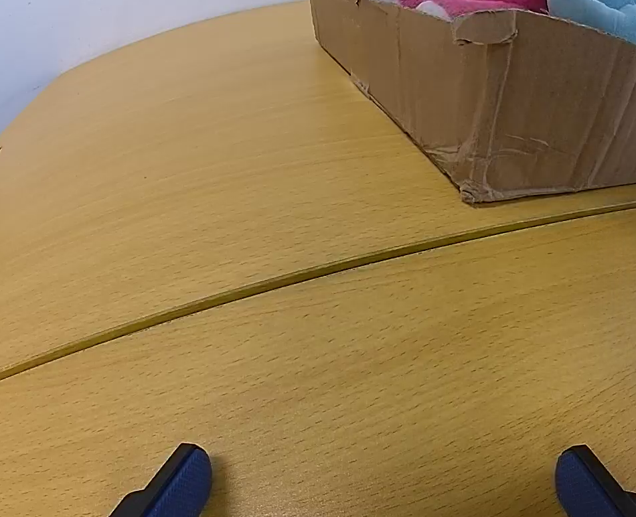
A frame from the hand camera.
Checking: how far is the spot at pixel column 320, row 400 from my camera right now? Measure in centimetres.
12.3
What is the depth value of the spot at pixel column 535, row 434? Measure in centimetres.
10.4
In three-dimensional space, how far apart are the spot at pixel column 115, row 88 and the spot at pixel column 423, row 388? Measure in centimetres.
49.5
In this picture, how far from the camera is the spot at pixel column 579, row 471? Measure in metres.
0.076
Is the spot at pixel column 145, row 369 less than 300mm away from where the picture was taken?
yes
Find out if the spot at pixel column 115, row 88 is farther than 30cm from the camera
yes
